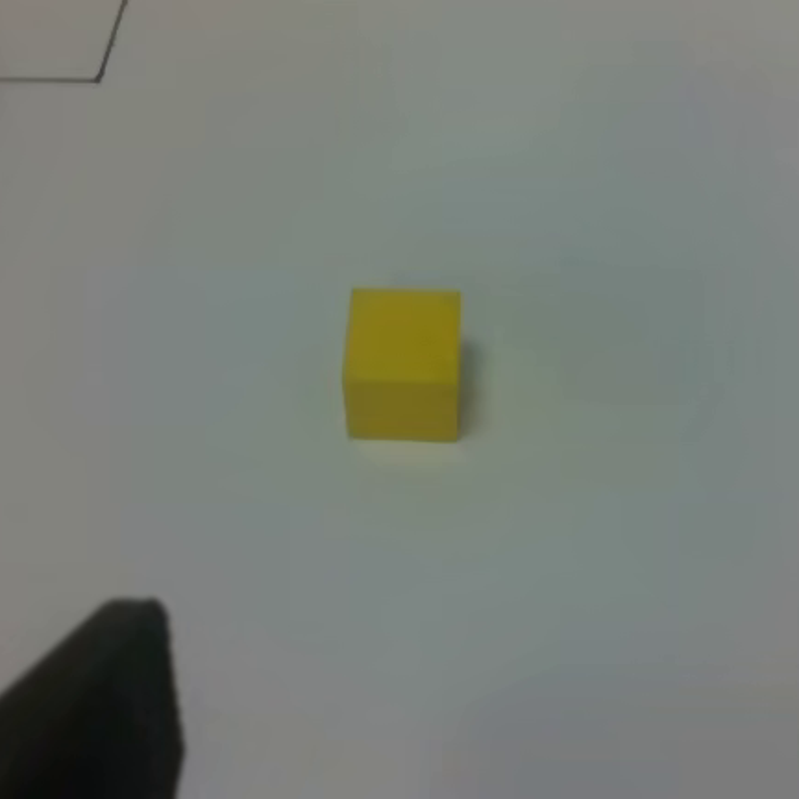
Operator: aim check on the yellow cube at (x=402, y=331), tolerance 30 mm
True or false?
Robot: false
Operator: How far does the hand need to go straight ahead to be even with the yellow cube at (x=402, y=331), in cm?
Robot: ~26.5 cm
